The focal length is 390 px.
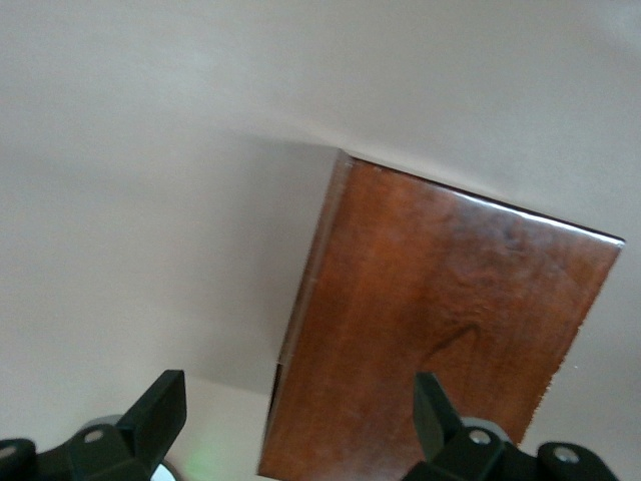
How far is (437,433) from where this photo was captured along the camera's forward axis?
0.119 metres

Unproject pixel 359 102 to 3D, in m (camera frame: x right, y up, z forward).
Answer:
(0.047, 0.187, 0.510)

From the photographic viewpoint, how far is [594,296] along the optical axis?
0.359m

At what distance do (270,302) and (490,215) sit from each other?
1.158ft

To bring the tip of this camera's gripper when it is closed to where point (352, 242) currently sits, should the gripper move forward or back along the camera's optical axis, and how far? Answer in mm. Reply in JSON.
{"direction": "forward", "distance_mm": 178}

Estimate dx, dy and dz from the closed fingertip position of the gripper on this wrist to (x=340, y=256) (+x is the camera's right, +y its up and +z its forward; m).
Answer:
(0.025, 0.052, 0.182)

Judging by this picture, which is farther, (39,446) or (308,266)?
(39,446)

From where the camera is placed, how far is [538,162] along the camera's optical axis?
0.532 meters

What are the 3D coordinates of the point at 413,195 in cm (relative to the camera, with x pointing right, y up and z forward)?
(7.7, 4.2, 33.3)

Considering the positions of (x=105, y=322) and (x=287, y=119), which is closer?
(x=287, y=119)

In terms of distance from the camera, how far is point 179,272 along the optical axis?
573 millimetres

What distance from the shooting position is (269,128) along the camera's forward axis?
0.519 m

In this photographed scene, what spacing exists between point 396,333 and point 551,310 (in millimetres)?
148

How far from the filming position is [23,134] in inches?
20.49

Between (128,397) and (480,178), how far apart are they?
25.37 inches

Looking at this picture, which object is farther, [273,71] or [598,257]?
[273,71]

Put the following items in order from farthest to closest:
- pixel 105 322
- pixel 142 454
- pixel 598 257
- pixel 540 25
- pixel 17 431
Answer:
1. pixel 17 431
2. pixel 105 322
3. pixel 540 25
4. pixel 598 257
5. pixel 142 454

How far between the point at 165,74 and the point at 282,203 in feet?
0.739

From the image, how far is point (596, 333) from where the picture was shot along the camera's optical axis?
60.5 centimetres

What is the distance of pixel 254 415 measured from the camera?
2.104ft

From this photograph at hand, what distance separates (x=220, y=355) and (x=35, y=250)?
12.30 inches

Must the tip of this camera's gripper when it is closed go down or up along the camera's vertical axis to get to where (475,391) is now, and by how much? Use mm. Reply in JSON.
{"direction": "down", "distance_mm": 84}

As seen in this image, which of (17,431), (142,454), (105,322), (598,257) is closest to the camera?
(142,454)

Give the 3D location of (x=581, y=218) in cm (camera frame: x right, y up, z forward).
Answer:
(37.1, 3.7, 55.3)

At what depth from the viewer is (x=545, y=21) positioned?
48.5 cm

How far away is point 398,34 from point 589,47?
0.809 ft

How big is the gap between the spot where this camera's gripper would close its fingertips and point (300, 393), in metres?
0.236
